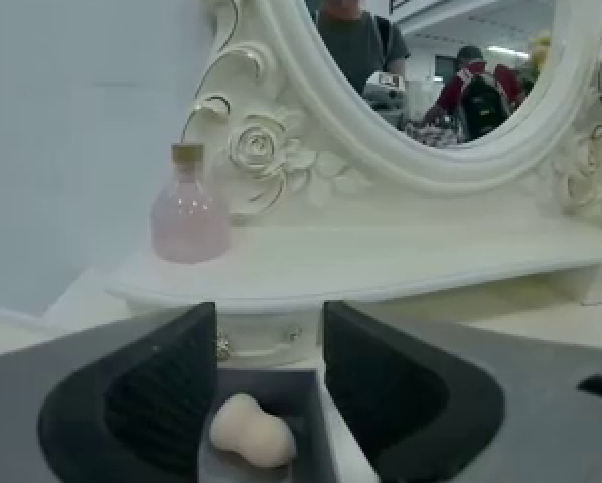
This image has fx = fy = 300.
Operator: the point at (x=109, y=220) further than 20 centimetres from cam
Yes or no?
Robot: Yes.
